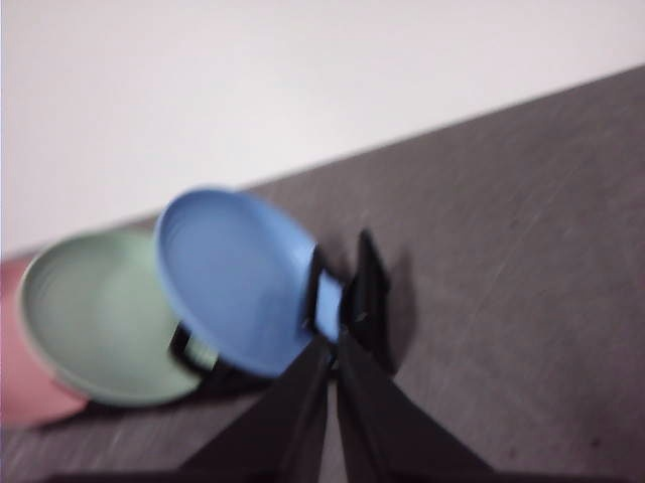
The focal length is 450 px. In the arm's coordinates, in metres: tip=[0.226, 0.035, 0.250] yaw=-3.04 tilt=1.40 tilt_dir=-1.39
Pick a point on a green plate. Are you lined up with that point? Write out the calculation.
Green plate: at (99, 321)
Where the gripper would land if lowered straight down: below the picture
Gap right in the picture ≈ -0.290 m
Gap up in the picture ≈ 0.245 m
Picture right, in the arm's axes = (cos(yaw), sin(yaw)) = (cos(-3.04), sin(-3.04)) = (-0.995, -0.101)
Picture up, in the arm's axes = (-sin(yaw), cos(yaw)) = (0.101, -0.995)
Move = gap right × picture right + gap up × picture up = -0.290 × (-0.995, -0.101) + 0.245 × (0.101, -0.995) = (0.313, -0.214) m
New position = tip + move = (0.226, 0.035) + (0.313, -0.214) = (0.539, -0.179) m
Length of the move = √(0.313² + (-0.214)²) = 0.379 m
Lined up (within 0.02 m)? 0.379 ≥ 0.02, so no
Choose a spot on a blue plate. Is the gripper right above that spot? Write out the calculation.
Blue plate: at (234, 257)
Where the gripper would land if lowered straight down: below the picture
Gap right in the picture ≈ -0.140 m
Gap up in the picture ≈ 0.258 m
Picture right, in the arm's axes = (cos(yaw), sin(yaw)) = (cos(-3.04), sin(-3.04)) = (-0.995, -0.101)
Picture up, in the arm's axes = (-sin(yaw), cos(yaw)) = (0.101, -0.995)
Move = gap right × picture right + gap up × picture up = -0.140 × (-0.995, -0.101) + 0.258 × (0.101, -0.995) = (0.165, -0.243) m
New position = tip + move = (0.226, 0.035) + (0.165, -0.243) = (0.391, -0.208) m
Length of the move = √(0.165² + (-0.243)²) = 0.294 m
Lined up (within 0.02 m)? 0.294 ≥ 0.02, so no
